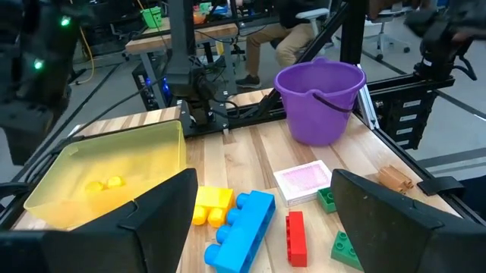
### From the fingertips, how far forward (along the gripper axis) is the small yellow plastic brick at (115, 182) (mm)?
276 mm.

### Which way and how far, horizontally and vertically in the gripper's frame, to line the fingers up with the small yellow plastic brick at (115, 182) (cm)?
23.5 cm to the left / 16.1 cm down.

